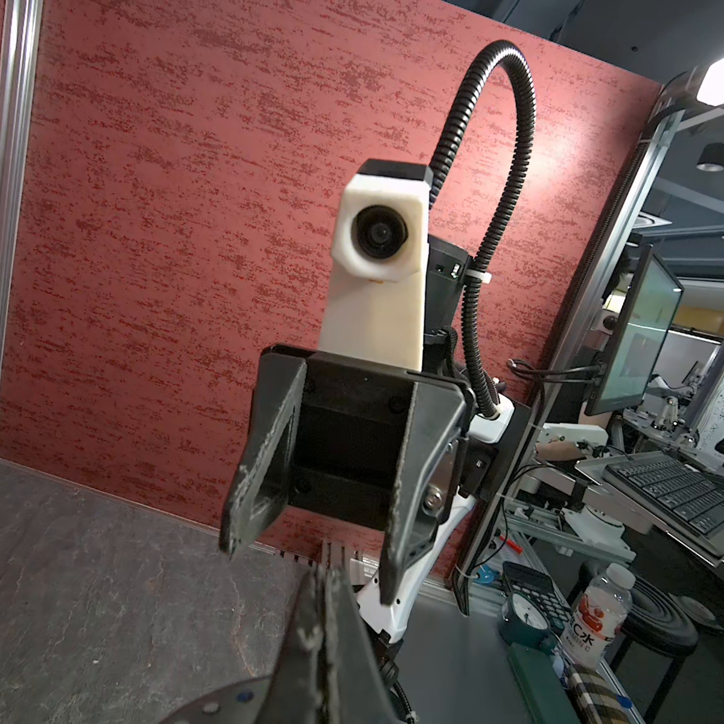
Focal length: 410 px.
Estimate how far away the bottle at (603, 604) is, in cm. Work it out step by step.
Real size ~ 17.9 cm
Edge pixels: (572, 660), (624, 568)
Size in pixels = sqrt((624 - 572)**2 + (660 - 568)**2) = 106 px
Distance from the camera = focal length * real size / size in pixels = 410 * 17.9 / 106 = 69.2 cm
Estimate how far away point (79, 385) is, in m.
0.811
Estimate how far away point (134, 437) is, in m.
0.830
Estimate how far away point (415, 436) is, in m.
0.143
